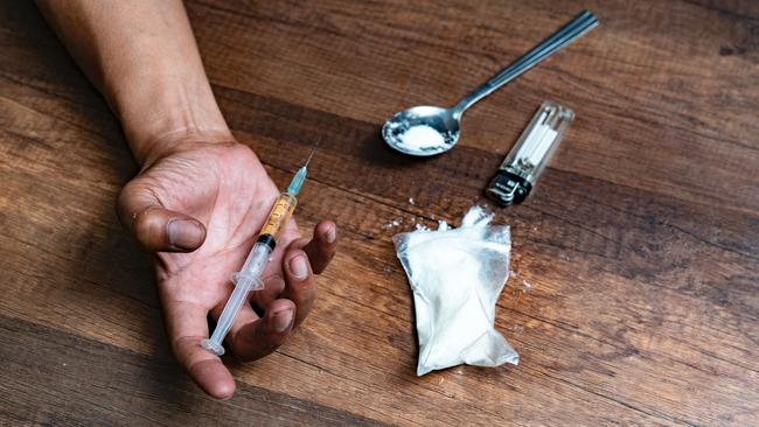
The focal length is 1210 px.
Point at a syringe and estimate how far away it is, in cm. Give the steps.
Location: (257, 259)
Edge pixels: (210, 350), (313, 152)
Apparent size = √((313 − 210)² + (350 − 152)²) = 223 px
Actual size ≈ 12.1 cm
Distance from the camera = focal length × actual size / apparent size = 1210 × 12.1 / 223 = 65.7 cm
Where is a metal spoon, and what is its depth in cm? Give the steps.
Location: (447, 120)
Edge pixels: (391, 146), (594, 18)
Apparent size = √((594 − 391)² + (146 − 18)²) = 240 px
Actual size ≈ 15.5 cm
Distance from the camera = focal length × actual size / apparent size = 1210 × 15.5 / 240 = 78.1 cm
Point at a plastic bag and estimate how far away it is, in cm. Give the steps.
Location: (458, 291)
Edge pixels: (460, 363), (469, 209)
Apparent size = √((469 − 460)² + (363 − 209)²) = 154 px
Actual size ≈ 8.9 cm
Distance from the camera = focal length × actual size / apparent size = 1210 × 8.9 / 154 = 69.9 cm
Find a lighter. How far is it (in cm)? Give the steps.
Location: (530, 154)
Edge pixels: (498, 202), (562, 106)
Apparent size = √((562 − 498)² + (202 − 106)²) = 115 px
Actual size ≈ 7.2 cm
Distance from the camera = focal length × actual size / apparent size = 1210 × 7.2 / 115 = 75.8 cm
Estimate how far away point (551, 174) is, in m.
0.76
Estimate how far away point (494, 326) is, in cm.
68.9
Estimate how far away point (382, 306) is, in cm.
69.6
